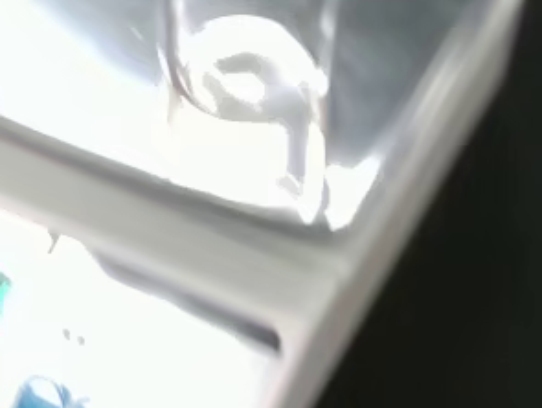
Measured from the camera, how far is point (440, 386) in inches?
13.94

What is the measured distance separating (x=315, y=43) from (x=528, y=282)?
0.11m

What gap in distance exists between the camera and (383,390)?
352mm

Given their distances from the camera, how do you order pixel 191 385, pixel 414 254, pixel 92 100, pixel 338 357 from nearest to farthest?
pixel 191 385
pixel 92 100
pixel 338 357
pixel 414 254

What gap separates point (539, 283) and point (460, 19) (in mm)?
96

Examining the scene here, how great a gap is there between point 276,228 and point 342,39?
7.5 centimetres

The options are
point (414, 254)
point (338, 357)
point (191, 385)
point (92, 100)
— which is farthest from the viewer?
point (414, 254)

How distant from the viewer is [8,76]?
33.1 cm

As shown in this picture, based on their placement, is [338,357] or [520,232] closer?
[338,357]

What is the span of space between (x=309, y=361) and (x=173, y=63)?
0.326ft

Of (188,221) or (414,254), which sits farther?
(414,254)

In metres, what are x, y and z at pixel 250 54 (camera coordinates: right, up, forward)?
(-0.006, 0.046, 0.344)

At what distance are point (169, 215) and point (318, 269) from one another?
0.145ft

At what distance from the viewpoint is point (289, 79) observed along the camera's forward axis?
0.34 meters

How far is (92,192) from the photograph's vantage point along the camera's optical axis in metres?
0.32

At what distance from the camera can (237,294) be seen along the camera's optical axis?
12.01 inches

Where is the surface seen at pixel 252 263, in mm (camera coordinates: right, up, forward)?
(-5, -16, 307)

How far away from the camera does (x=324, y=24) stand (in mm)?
353

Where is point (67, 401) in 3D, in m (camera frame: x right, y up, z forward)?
(-0.054, -0.053, 0.306)

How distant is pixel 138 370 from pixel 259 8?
12.3cm

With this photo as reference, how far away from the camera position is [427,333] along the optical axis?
0.37 meters

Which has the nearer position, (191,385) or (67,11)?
(191,385)

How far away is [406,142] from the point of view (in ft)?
1.05
